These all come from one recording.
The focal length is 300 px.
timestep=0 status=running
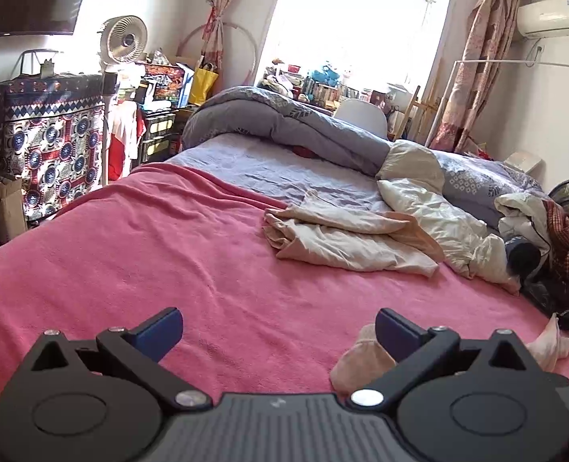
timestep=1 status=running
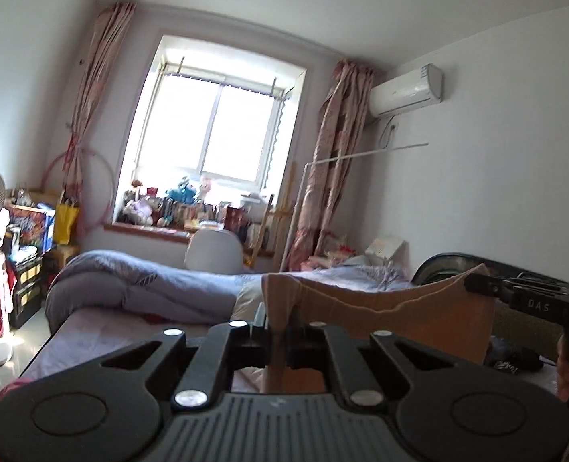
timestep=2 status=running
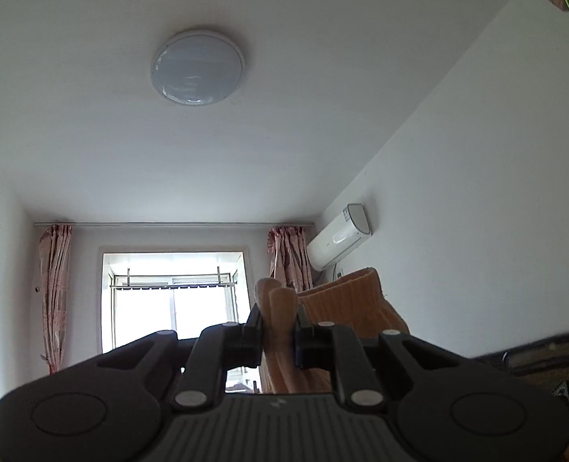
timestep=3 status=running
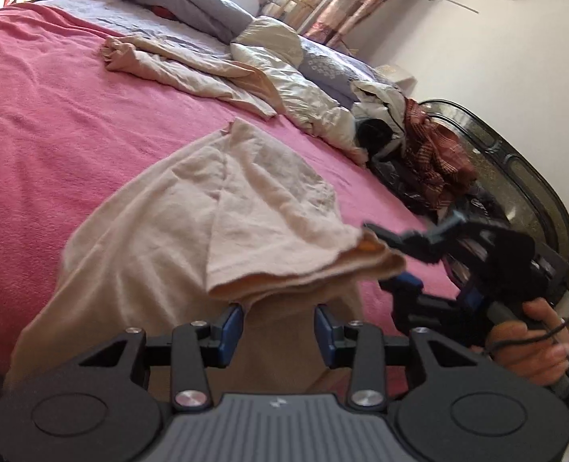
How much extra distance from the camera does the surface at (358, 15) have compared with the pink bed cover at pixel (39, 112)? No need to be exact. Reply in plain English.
About 177 centimetres.
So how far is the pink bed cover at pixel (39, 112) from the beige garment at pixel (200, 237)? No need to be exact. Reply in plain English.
Straight line: 19 centimetres.
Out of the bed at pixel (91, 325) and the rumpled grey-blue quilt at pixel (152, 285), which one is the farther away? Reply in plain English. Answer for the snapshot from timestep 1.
That's the rumpled grey-blue quilt.
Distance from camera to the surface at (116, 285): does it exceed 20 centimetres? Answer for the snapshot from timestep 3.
no
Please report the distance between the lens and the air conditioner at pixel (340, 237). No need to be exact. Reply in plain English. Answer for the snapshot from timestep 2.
It's 245 centimetres away.
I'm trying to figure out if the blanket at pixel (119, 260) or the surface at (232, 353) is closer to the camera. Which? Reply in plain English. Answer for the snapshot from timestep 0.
the surface at (232, 353)
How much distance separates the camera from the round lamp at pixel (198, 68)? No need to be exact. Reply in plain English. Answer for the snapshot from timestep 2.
I'd estimate 134 centimetres.
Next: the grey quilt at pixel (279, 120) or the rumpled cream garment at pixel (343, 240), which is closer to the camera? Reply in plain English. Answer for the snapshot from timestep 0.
The rumpled cream garment.
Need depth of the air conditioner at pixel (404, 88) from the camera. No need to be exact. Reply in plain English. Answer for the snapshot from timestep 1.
210 centimetres.
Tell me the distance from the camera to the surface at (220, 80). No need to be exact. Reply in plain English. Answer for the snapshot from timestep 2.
It's roughly 143 centimetres from the lens.
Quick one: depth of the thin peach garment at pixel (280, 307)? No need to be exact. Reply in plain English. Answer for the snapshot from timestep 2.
It's roughly 12 centimetres from the lens.
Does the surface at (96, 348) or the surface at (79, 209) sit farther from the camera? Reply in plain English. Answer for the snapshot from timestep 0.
My answer is the surface at (79, 209).
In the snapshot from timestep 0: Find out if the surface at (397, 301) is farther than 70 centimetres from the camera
no
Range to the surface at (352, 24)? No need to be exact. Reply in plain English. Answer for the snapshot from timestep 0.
I'd say 253 centimetres.
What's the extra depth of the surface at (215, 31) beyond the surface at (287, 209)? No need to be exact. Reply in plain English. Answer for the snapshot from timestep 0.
153 centimetres farther.
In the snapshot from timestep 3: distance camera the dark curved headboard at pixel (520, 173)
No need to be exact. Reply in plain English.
About 114 centimetres from the camera.
